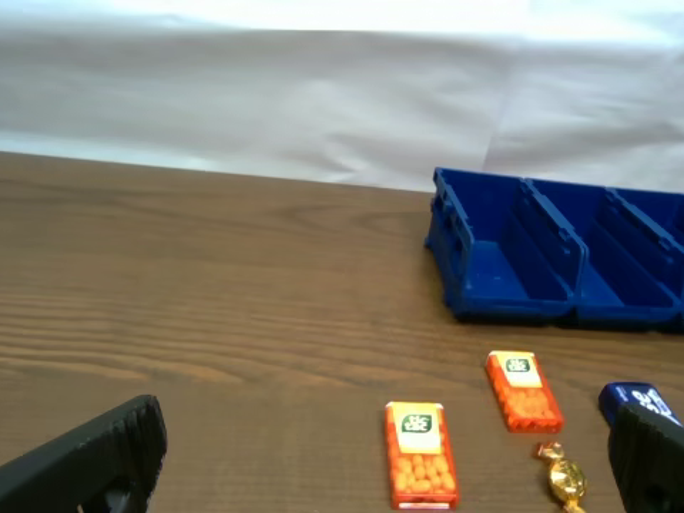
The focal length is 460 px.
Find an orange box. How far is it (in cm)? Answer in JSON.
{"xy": [423, 476], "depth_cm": 25.9}
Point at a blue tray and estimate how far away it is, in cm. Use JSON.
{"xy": [569, 251], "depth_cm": 38.9}
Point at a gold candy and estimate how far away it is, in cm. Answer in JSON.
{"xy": [566, 476], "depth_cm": 27.3}
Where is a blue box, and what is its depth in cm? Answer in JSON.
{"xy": [623, 392], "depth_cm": 32.4}
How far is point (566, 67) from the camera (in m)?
0.55
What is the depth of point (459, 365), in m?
0.36
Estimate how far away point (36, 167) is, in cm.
54.2
